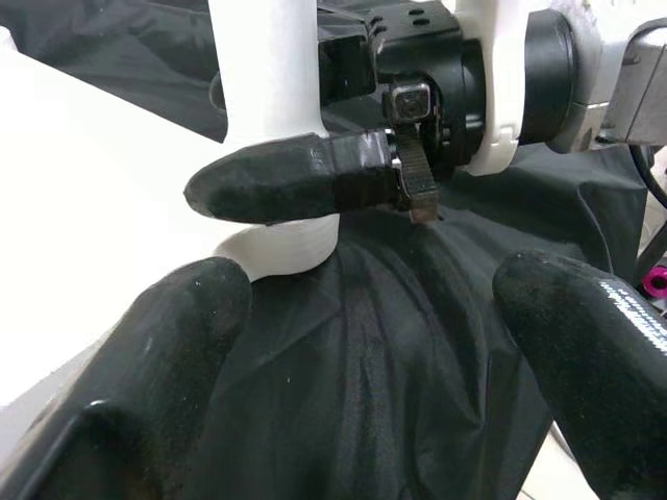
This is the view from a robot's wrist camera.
lens-to-spot at pixel 311,276 distance ... 8 in
estimated depth of the spot at pixel 191,139 ... 8 in
line length the spot at pixel 593,372 to the spot at pixel 311,276 ... 5 in
